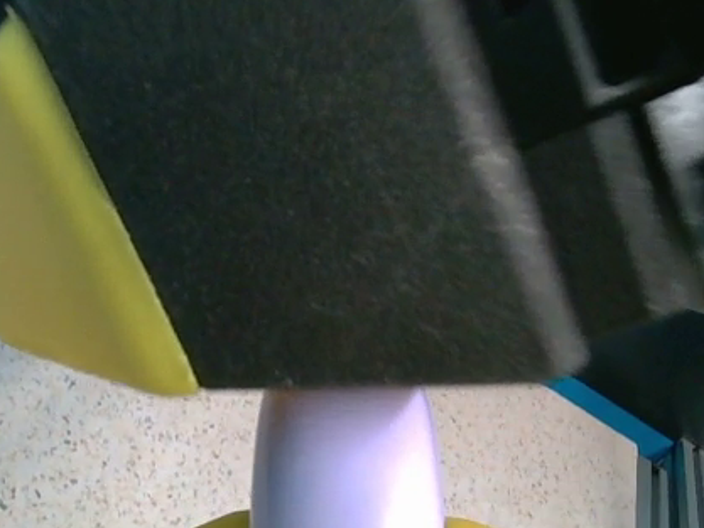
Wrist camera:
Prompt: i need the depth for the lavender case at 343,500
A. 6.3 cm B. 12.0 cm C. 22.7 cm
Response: A.

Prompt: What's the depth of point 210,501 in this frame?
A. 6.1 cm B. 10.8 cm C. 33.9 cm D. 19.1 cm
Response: C.

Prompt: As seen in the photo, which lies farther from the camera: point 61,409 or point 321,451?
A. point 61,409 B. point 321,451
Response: A.

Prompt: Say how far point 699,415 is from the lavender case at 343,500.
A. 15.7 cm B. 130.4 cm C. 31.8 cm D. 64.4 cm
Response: D.

